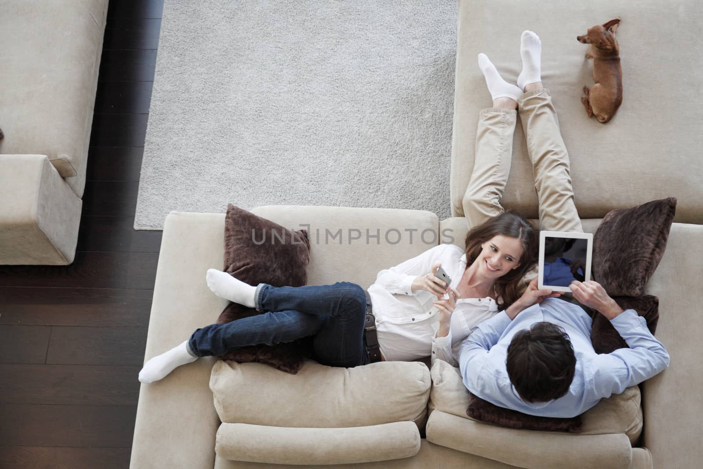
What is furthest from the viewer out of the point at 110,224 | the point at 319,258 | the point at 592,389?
the point at 110,224

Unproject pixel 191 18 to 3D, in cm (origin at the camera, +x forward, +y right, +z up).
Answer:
(285, -87, 117)

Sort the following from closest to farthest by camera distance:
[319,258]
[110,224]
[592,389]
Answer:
1. [592,389]
2. [319,258]
3. [110,224]

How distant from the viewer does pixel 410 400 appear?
1.70m

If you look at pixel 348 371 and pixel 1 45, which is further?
pixel 1 45

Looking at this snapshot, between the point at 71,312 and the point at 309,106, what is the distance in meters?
1.49

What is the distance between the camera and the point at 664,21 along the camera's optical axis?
7.08ft

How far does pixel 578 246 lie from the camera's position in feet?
5.78

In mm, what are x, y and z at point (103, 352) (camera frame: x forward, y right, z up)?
(2332, -1103, -525)

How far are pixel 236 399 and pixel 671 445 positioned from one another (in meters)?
1.38

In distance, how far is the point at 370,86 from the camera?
2709 millimetres

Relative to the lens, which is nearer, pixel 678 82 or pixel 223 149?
pixel 678 82

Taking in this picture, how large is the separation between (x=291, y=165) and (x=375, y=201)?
1.48 feet

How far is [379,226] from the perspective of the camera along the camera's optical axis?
80.4 inches

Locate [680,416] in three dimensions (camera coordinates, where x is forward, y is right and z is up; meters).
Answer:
(1.67, 1.04, -0.58)

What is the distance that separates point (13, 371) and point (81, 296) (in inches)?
16.1

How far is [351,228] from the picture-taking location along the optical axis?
6.68 feet

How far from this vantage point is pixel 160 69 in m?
2.78

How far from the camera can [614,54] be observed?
2.04 metres

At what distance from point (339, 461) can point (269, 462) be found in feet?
0.73

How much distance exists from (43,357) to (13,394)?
18 centimetres

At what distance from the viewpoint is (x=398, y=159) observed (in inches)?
102
